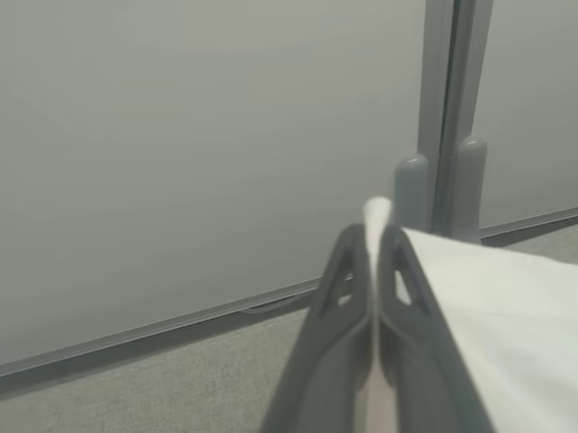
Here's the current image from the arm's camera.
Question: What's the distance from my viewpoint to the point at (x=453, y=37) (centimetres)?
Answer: 44.7 centimetres

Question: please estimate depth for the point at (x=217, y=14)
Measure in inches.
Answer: 15.2 inches

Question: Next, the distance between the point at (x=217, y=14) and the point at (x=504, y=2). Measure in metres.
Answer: 0.252 metres

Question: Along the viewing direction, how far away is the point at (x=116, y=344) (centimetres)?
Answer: 60.2 centimetres

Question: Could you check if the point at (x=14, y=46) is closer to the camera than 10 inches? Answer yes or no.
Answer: no

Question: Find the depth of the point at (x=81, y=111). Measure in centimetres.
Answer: 41.6 centimetres

